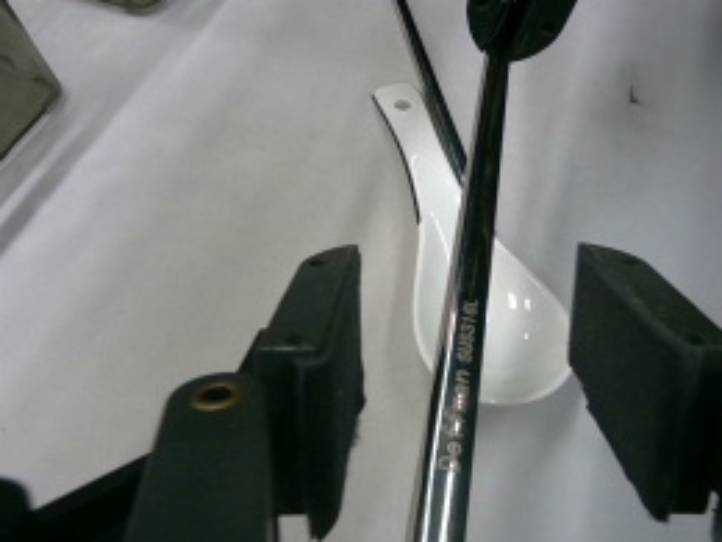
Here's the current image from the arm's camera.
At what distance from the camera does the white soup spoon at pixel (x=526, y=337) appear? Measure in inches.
Around 6.3 in.

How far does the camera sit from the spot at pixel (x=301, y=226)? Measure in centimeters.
Around 20.4 cm.

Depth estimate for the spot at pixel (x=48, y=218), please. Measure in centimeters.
Around 21.2 cm.

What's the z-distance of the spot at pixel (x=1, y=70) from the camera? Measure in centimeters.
Around 21.0 cm.

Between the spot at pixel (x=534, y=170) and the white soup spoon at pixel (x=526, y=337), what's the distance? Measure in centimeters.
Around 7.3 cm.

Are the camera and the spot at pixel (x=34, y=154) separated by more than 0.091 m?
Yes.

